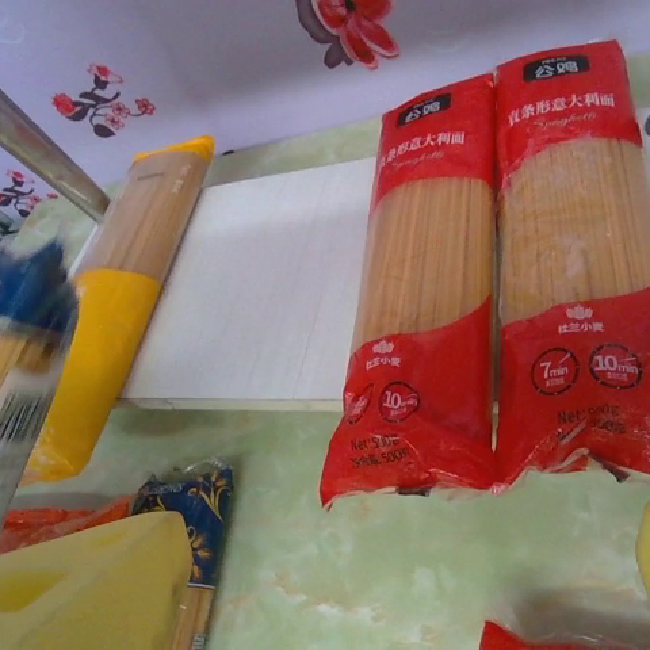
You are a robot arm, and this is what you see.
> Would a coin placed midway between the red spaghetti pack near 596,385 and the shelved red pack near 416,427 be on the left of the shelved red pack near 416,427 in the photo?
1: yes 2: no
2
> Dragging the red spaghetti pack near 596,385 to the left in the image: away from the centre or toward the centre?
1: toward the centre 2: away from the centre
1
